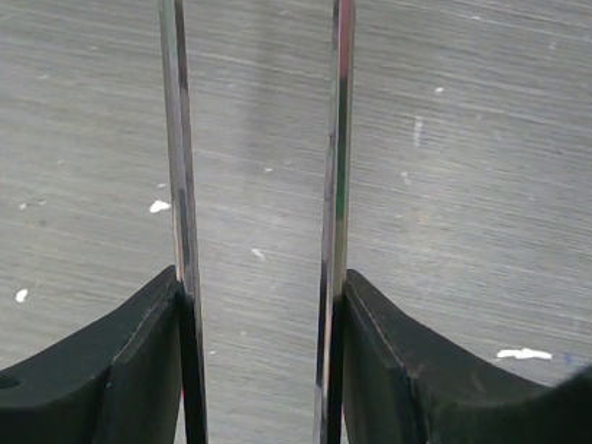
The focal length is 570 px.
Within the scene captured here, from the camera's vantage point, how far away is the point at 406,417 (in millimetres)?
72

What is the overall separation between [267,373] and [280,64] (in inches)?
7.32

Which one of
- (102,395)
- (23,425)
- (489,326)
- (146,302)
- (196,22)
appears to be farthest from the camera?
(489,326)

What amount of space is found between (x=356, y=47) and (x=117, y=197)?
0.526 ft

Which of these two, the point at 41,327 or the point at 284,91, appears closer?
the point at 284,91

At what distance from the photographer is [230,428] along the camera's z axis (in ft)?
1.193

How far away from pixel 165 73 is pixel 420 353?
0.848ft

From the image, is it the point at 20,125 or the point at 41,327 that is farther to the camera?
the point at 41,327

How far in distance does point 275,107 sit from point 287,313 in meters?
0.122

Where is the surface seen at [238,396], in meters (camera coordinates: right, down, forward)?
(-0.037, 0.110, 0.358)

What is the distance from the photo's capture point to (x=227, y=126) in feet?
1.042

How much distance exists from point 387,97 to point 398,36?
0.106 feet

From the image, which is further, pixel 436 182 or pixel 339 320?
pixel 436 182

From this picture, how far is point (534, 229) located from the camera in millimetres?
329

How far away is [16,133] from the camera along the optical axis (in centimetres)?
32.0

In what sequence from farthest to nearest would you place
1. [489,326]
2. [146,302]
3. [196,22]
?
1. [489,326]
2. [196,22]
3. [146,302]

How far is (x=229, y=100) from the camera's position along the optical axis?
314 mm

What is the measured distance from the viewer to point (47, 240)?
33.6cm

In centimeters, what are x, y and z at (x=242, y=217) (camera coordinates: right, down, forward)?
(-3.1, -0.3, 33.0)

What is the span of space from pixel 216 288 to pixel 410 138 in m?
0.143

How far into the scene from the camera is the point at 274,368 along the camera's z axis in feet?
1.156

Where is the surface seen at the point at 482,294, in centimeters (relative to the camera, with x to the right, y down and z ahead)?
(10.9, 4.2, 33.8)

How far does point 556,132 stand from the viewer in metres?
0.316
